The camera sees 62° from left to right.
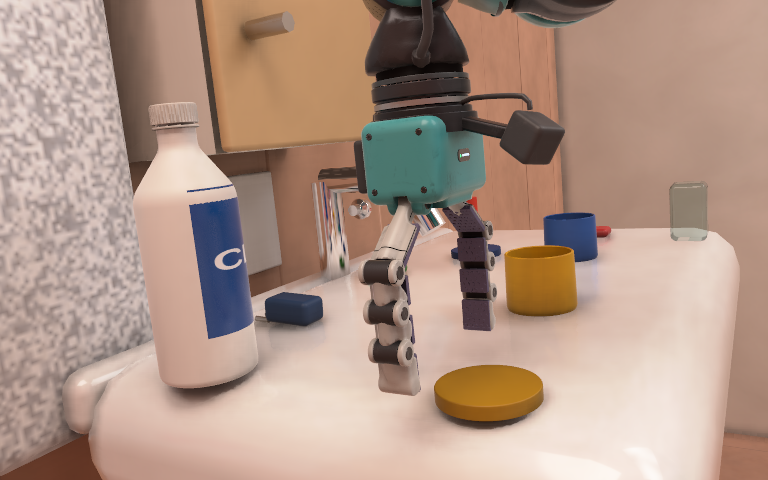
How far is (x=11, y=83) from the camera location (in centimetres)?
52.4

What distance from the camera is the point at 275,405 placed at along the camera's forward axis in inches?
18.54

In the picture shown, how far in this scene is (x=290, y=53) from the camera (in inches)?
27.77

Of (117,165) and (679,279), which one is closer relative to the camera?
(117,165)

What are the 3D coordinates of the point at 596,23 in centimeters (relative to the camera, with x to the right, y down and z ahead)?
(72.1, -73.4, 215.4)

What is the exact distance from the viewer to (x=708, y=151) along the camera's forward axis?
205.5cm

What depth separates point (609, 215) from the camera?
2246 millimetres

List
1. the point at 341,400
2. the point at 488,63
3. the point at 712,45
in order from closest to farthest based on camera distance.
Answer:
1. the point at 341,400
2. the point at 488,63
3. the point at 712,45

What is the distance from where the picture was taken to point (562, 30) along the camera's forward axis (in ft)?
7.26

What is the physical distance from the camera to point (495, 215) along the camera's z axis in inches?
67.88

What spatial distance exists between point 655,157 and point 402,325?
2019 millimetres

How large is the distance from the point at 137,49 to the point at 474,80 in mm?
1077

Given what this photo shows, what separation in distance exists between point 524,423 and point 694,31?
2.01 m

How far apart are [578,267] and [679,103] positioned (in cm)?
155.4

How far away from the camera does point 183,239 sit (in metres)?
0.47

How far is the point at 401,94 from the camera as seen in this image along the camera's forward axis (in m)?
0.38

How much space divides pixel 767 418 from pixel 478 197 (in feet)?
4.40

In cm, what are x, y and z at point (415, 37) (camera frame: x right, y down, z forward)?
(1.9, -12.0, 37.6)

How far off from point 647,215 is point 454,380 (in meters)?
1.96

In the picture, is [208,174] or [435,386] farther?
[208,174]

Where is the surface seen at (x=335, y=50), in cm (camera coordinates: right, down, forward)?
(-6.0, -23.3, 78.1)

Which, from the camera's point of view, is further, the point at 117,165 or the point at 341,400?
the point at 117,165

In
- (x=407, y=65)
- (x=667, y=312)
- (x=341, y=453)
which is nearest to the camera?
(x=407, y=65)
